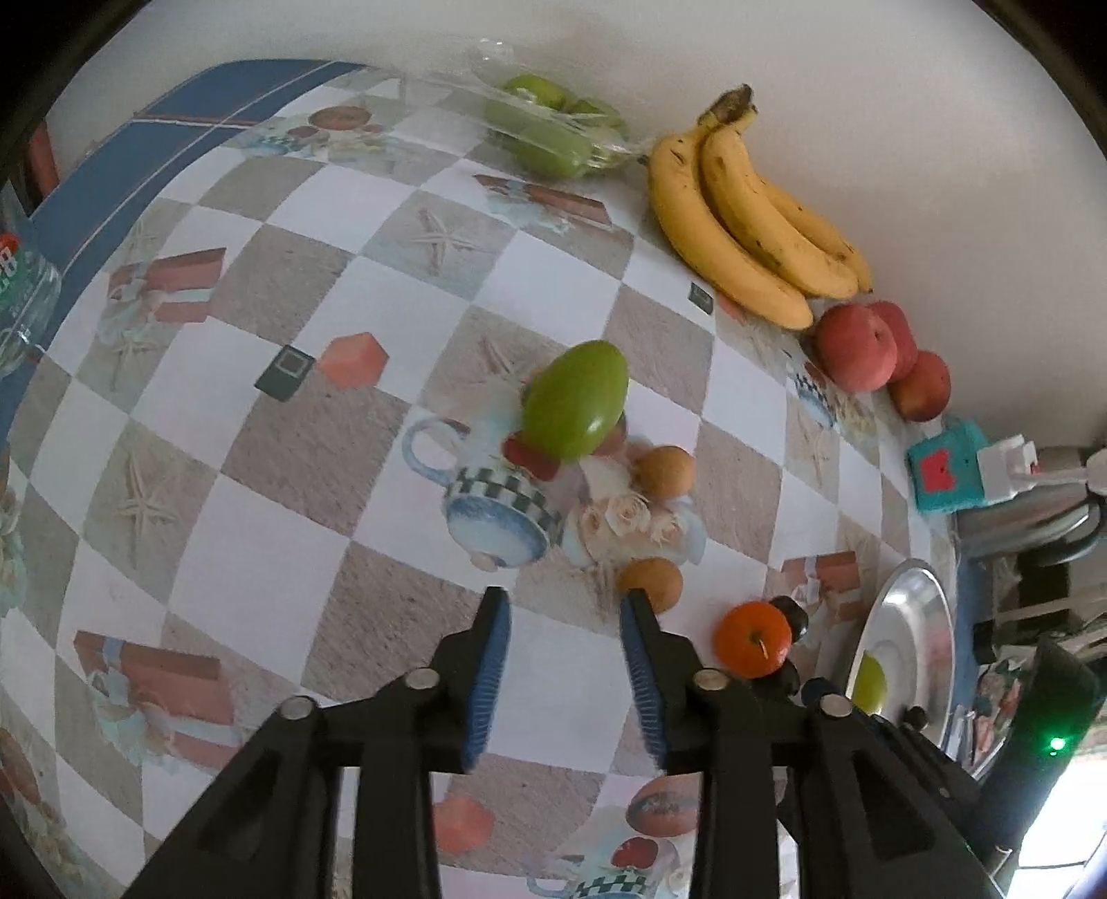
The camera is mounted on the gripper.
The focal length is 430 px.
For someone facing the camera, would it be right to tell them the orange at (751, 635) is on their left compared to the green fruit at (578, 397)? yes
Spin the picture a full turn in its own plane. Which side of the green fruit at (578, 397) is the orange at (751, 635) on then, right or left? right
